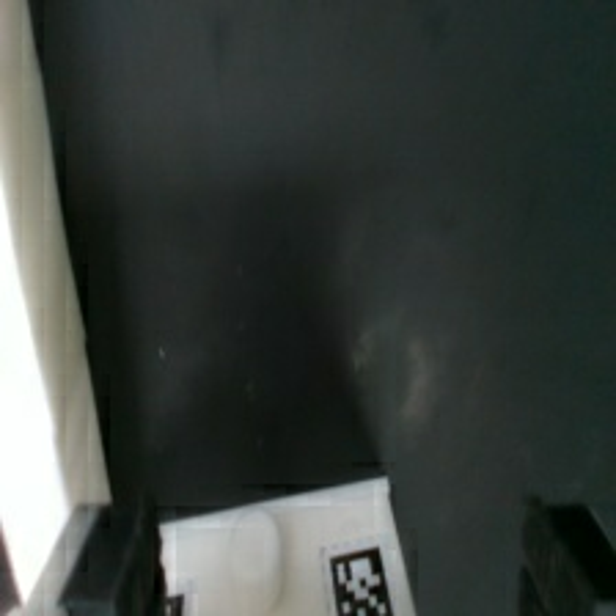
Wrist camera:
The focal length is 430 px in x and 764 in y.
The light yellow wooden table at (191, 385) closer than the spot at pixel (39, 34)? no light yellow wooden table visible
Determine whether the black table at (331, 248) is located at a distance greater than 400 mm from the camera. no
